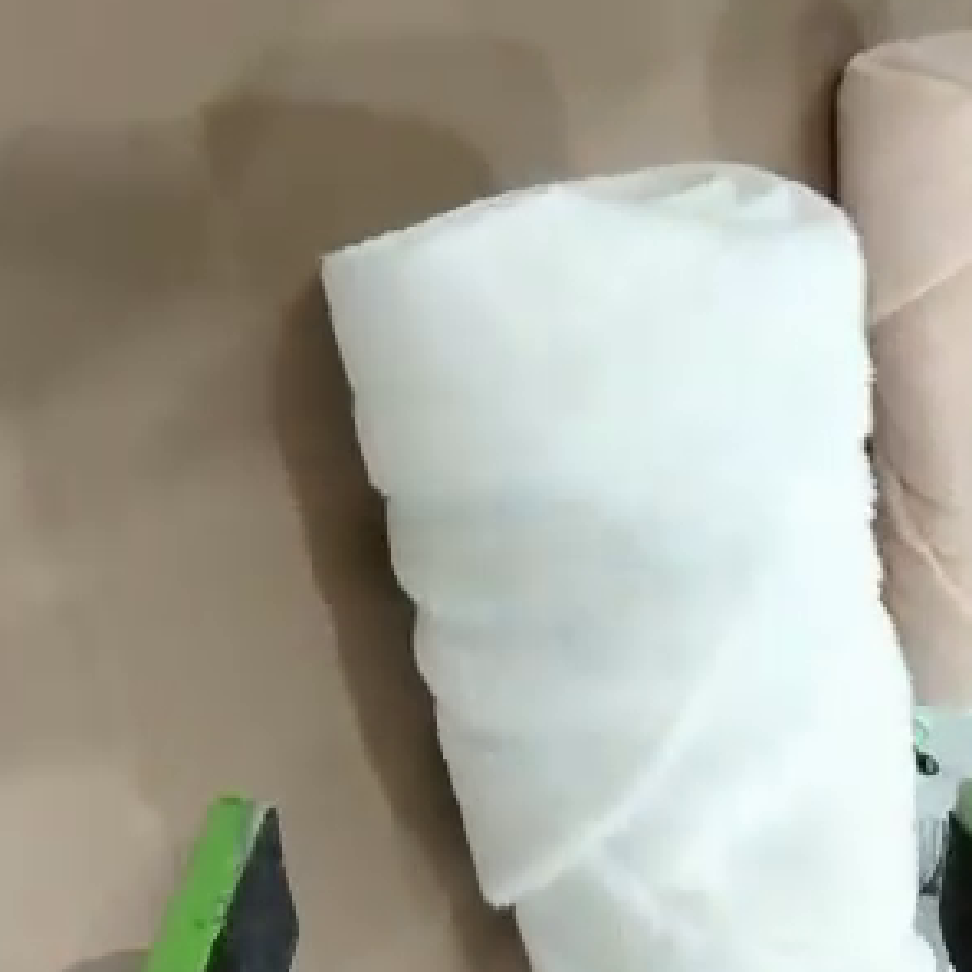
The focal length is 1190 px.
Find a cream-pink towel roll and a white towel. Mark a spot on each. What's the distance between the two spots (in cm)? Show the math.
Cream-pink towel roll: at (970, 165), depth ≈ 29.1 cm
White towel: at (612, 372), depth ≈ 15.3 cm
Difference across the image ≈ 11.7 cm
Depth difference = 29.1 − 15.3 = 13.8 cm
Distance = √(difference across the image² + depth difference²) = √(11.7² + 13.8²) = 18.1 cm
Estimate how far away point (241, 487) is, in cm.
17.8
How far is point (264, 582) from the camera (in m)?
0.18
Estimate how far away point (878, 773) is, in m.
0.20
